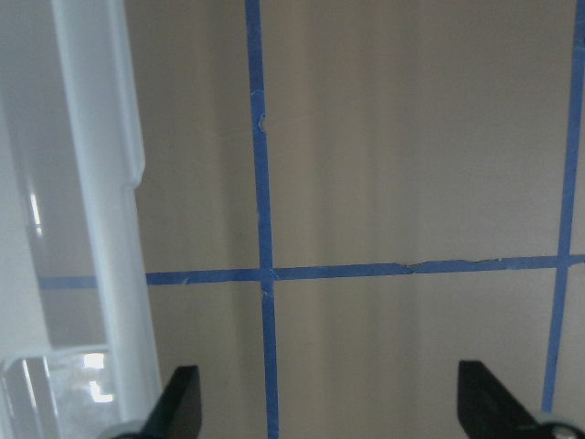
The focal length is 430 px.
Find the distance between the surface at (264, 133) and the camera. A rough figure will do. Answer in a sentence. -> I'd say 307 millimetres.
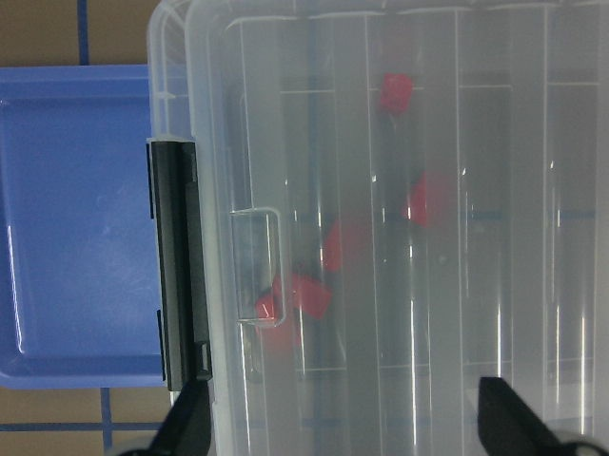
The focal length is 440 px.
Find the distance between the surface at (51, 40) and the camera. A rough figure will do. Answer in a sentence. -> I'd say 457 millimetres.
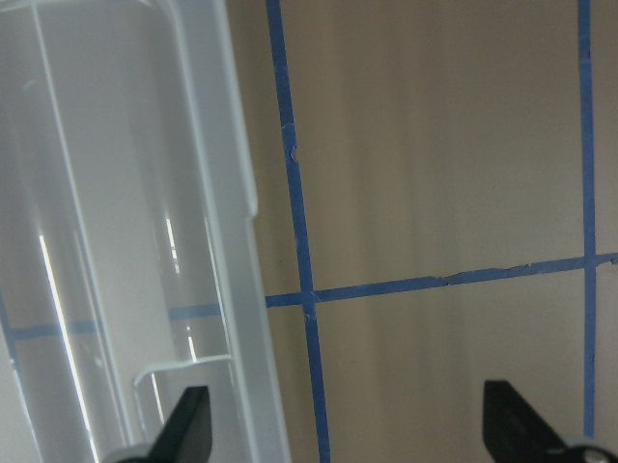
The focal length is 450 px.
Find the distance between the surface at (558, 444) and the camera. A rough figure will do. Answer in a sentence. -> I'd say 111 millimetres.
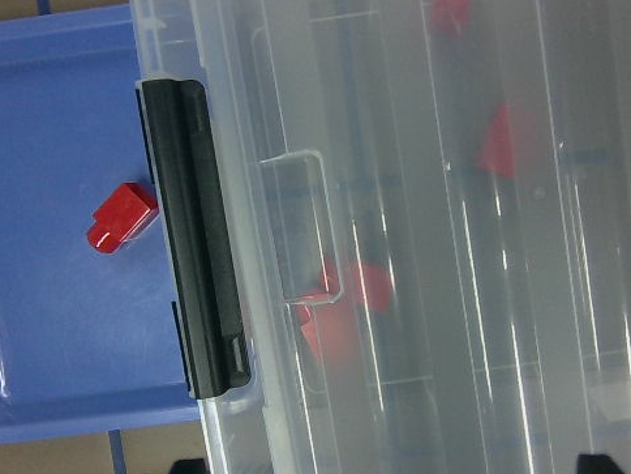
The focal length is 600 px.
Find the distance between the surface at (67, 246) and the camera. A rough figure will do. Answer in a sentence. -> I'd say 516 millimetres.
